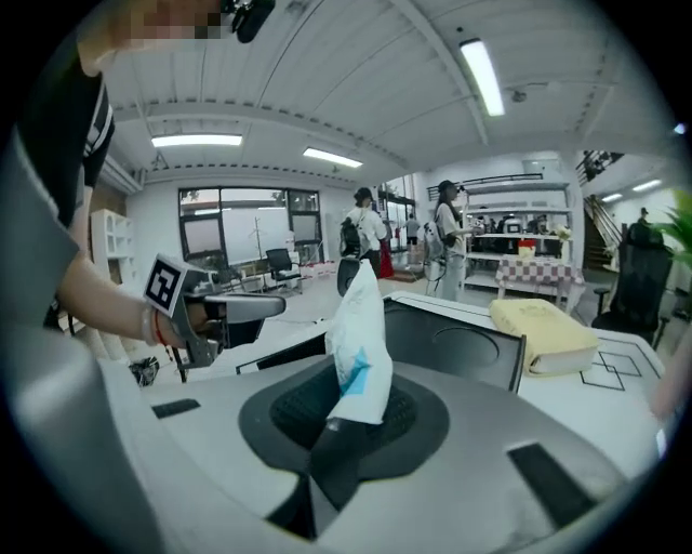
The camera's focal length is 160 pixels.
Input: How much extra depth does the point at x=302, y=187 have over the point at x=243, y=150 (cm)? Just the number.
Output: 192
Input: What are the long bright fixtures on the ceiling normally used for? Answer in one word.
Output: Lighting
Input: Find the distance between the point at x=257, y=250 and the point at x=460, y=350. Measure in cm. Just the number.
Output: 440
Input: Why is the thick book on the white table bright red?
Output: The thick book on the white table is actually pale yellow, not red.
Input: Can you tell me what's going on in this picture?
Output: A fisheye view shows a white bag with a blue patch held up close to the camera in a bright workshop-like room, with a person's arm wearing a gripper device on the left and people with backpacks standing in the background.
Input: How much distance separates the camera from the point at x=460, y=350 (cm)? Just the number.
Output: 16
